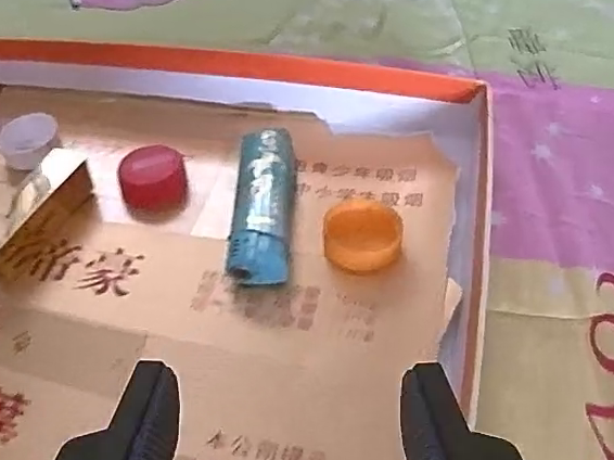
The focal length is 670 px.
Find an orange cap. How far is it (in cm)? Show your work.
Pixel: (363, 233)
Edge pixels: (323, 235), (401, 235)
Size in the image = 401 - 323 = 78 px
Real size ≈ 2.9 cm
Distance = focal length × real size / size in the image = 670 × 2.9 / 78 = 24.9 cm
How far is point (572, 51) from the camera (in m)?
0.36
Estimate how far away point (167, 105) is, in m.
0.33
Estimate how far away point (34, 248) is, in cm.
25.7
